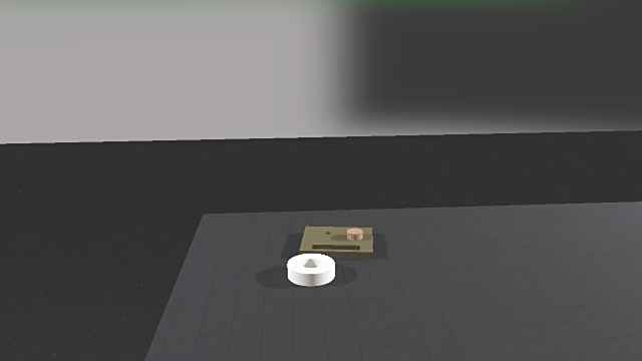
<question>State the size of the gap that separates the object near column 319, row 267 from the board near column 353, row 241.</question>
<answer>roughly 25 millimetres</answer>
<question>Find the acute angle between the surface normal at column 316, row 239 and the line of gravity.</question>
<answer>roughly 0°</answer>
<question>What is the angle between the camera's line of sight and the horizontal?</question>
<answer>roughly 17°</answer>
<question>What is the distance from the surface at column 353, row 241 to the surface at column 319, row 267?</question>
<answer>roughly 121 millimetres</answer>
